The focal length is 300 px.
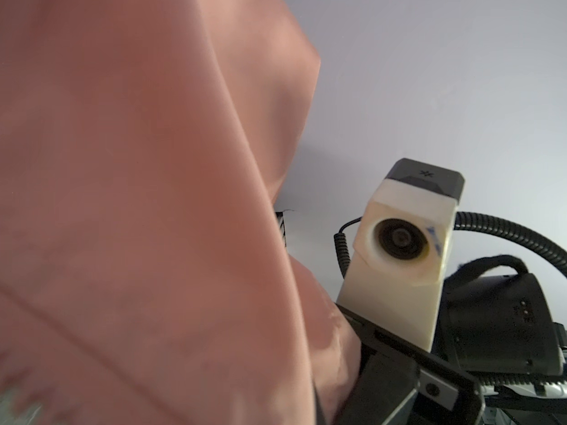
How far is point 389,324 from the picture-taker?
6.12 inches

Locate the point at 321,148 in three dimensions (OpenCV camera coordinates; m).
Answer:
(0.079, -0.126, 0.637)

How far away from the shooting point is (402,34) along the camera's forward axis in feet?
1.763

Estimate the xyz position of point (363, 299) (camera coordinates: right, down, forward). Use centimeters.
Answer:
(4.1, 4.1, 15.8)

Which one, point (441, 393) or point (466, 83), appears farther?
point (466, 83)

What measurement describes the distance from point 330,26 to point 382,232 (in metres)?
0.529

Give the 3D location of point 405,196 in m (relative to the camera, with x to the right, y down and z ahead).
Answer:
(0.049, -0.006, 0.123)

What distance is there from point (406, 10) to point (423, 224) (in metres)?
0.546

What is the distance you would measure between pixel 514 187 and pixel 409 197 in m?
0.636

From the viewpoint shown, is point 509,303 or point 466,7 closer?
point 509,303

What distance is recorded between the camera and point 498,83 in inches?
21.48

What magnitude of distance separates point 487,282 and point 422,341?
0.269 feet

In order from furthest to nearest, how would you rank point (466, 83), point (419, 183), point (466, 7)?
point (466, 83), point (466, 7), point (419, 183)

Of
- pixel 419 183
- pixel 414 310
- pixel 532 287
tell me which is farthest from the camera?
pixel 532 287

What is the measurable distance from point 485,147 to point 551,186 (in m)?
0.147

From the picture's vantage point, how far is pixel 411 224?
0.124m

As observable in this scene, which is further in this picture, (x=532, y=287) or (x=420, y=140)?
(x=420, y=140)

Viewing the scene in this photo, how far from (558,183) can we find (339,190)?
0.414 metres

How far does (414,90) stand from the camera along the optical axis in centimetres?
57.0

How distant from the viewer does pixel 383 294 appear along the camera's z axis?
0.150 m

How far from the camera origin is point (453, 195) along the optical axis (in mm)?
119

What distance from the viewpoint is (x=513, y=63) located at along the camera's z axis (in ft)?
1.741

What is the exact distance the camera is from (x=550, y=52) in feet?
1.692
